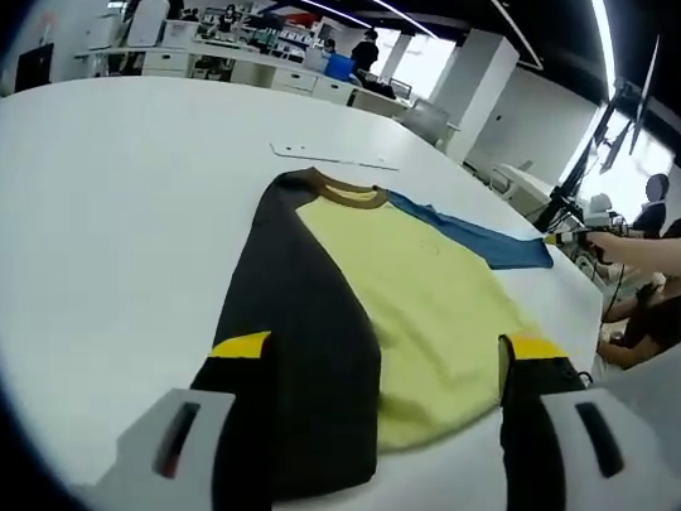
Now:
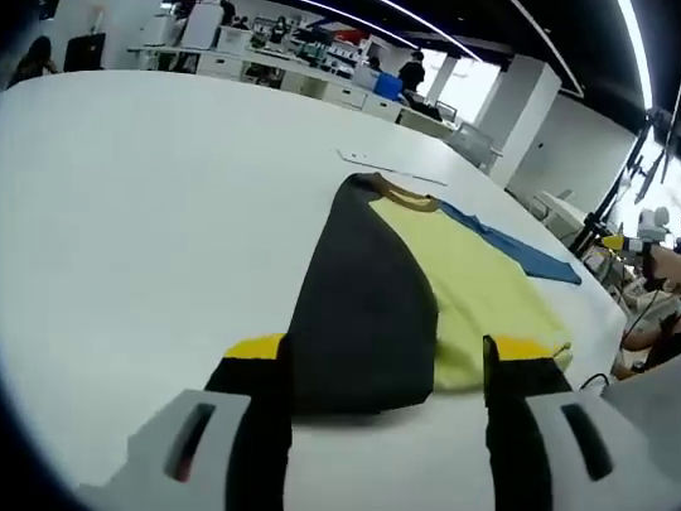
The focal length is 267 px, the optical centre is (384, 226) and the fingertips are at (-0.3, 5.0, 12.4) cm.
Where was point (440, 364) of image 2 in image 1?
[386, 420]
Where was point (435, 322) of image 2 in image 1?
[378, 366]
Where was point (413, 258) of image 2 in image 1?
[346, 282]
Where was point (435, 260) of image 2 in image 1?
[379, 272]
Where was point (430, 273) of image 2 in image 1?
[369, 293]
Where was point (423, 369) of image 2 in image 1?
[362, 438]
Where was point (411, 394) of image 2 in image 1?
[352, 474]
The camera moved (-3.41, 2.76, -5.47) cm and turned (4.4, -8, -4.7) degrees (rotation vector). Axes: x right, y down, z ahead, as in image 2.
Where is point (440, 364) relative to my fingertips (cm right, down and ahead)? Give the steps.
Match in image 1: (386, 420)
Lens distortion: too large to triangulate
Estimated depth ≈ 19.3 cm
Right of the camera ≈ 4.6 cm
Down from the camera ≈ 11.2 cm
From the fingertips = (right, down, depth) − fingertips = (4.6, 11.2, 19.3) − (-0.3, 5.0, 12.4) = (4.9, 6.2, 6.9) cm
Between the fingers? no
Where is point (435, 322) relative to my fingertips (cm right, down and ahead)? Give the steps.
Match in image 1: (378, 366)
Lens distortion: too large to triangulate
Estimated depth ≈ 20.7 cm
Right of the camera ≈ 4.3 cm
Down from the camera ≈ 7.9 cm
From the fingertips = (right, down, depth) − fingertips = (4.3, 7.9, 20.7) − (-0.3, 5.0, 12.4) = (4.6, 2.9, 8.3) cm
Between the fingers? no
